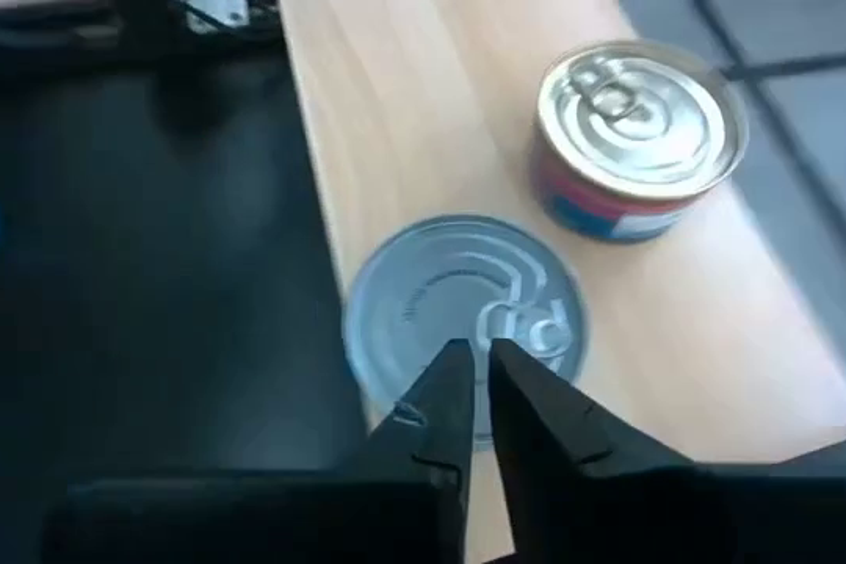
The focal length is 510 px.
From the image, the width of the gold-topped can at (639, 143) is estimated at 83 mm.
